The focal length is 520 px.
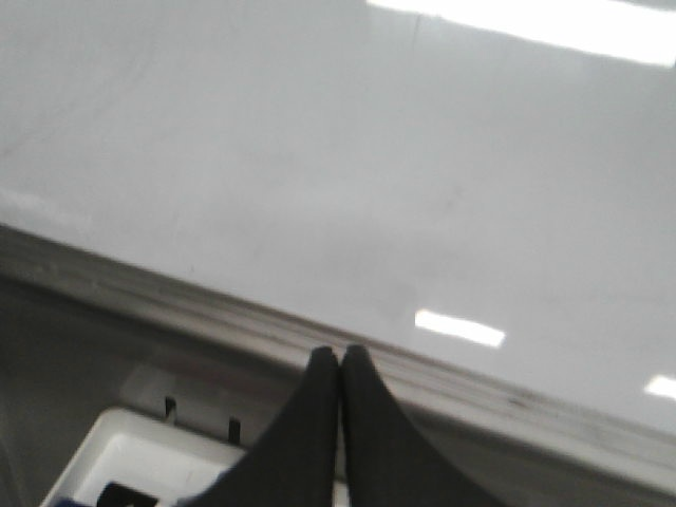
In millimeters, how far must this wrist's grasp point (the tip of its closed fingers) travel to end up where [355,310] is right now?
84

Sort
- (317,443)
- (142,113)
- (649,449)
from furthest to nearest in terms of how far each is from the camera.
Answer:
(142,113), (649,449), (317,443)

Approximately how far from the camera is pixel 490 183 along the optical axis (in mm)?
199

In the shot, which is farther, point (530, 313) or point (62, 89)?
point (62, 89)

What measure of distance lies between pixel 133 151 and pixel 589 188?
0.180 meters

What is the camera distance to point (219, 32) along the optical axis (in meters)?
0.214

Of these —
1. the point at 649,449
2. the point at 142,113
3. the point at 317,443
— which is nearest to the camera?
the point at 317,443

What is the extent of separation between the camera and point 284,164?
20.7cm

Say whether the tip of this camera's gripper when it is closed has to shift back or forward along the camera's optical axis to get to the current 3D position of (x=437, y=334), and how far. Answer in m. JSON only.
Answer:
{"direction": "forward", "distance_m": 0.080}

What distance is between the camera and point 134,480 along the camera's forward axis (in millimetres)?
306

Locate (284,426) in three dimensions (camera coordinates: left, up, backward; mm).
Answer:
(9, -29, -81)

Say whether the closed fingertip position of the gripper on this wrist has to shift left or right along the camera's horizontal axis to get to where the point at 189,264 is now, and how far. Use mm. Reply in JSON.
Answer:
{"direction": "left", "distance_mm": 62}

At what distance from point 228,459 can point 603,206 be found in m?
0.257

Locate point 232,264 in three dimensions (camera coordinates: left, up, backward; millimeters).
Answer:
(44, -9, -207)

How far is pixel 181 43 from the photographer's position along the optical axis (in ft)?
0.706

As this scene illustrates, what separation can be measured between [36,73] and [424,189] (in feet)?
0.558

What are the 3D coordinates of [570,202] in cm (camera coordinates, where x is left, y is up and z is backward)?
(-8.6, 1.5, -19.5)

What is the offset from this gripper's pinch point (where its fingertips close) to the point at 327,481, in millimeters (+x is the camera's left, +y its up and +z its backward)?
(3, 1, 50)

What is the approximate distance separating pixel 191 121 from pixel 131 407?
0.652 feet

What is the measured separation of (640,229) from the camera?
192 mm

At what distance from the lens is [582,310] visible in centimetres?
19.2

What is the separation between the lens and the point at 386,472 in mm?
68

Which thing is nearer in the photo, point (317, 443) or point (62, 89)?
point (317, 443)

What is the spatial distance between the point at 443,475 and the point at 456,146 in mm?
153

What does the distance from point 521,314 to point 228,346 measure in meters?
0.112

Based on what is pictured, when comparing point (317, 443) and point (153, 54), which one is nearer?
point (317, 443)

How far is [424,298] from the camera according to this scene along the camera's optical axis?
0.198 m
